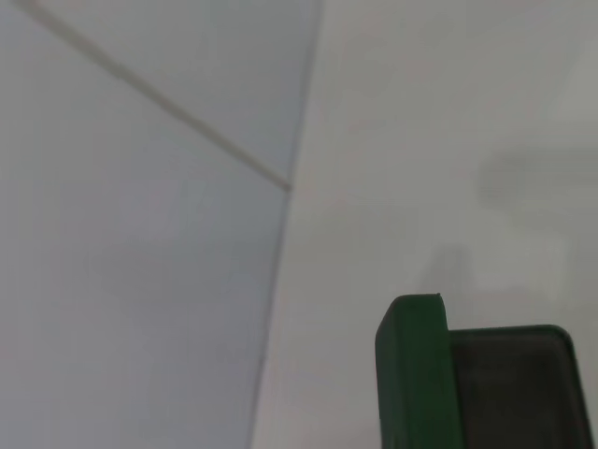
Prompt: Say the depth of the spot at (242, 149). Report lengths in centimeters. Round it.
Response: 46

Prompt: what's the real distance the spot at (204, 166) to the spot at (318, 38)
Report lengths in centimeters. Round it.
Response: 21

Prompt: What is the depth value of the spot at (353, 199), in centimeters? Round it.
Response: 45

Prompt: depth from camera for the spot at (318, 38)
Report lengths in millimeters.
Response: 555

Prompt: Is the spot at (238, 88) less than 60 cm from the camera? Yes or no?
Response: yes

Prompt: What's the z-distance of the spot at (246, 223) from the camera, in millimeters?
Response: 450

